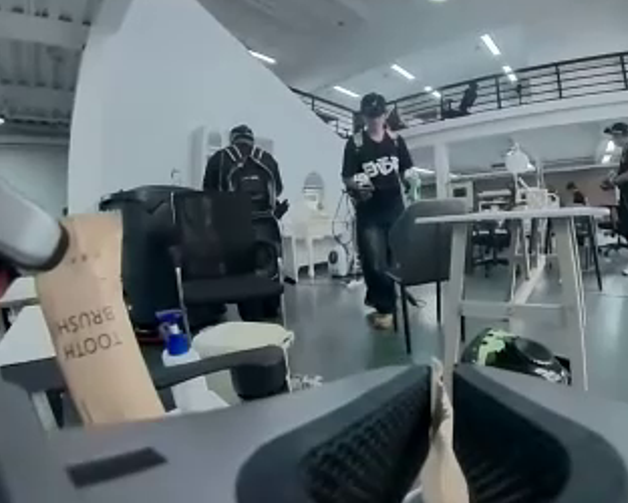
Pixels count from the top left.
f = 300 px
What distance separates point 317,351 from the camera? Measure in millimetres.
I'd say 1801mm.
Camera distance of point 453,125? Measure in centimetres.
About 531.4cm from the camera.
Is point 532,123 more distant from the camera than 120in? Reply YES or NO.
YES
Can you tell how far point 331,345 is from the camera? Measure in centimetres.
Depth: 186.9cm.
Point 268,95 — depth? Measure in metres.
I'd say 4.197m.
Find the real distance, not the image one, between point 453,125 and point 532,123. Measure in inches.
About 63.6in, straight-line.
